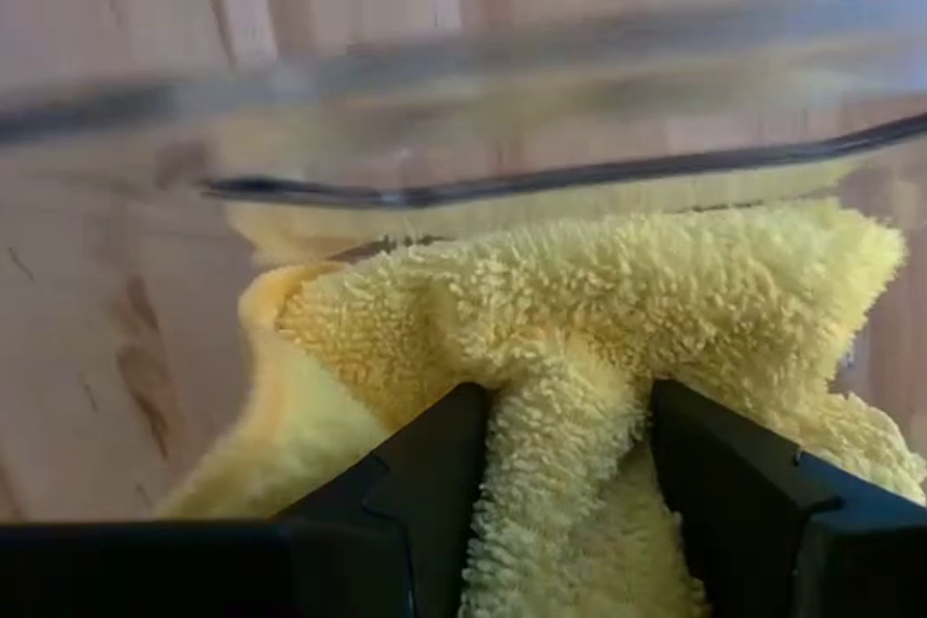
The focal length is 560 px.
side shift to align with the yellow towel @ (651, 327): 14 millimeters right
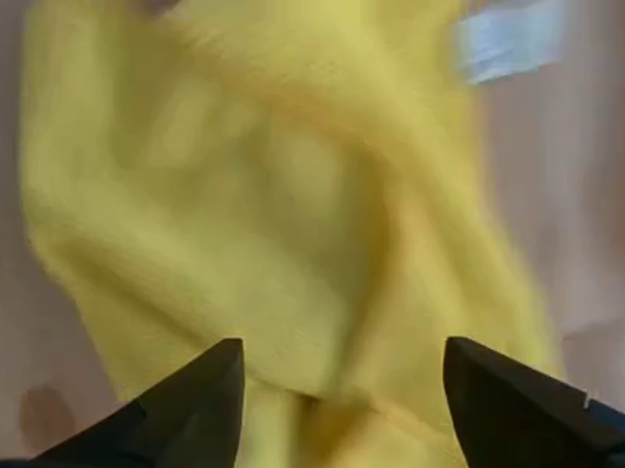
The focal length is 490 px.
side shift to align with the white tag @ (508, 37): 55 millimeters right
